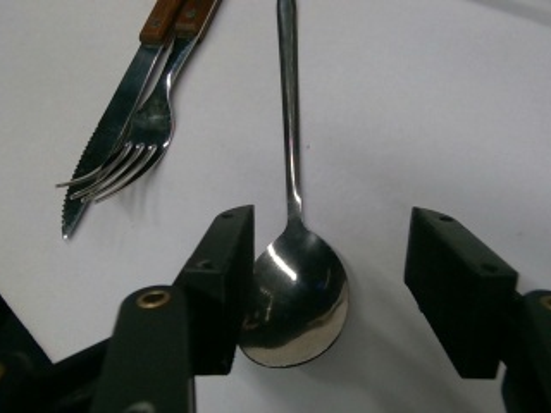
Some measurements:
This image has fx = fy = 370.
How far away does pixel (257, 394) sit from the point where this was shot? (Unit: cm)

11.7 cm.

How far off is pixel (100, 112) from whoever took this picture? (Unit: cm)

18.8 cm.

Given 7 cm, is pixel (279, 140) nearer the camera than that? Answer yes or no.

No.

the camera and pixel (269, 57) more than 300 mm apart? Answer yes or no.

No.

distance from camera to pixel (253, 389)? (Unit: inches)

4.6 in.

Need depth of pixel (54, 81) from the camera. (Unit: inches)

8.1 in.

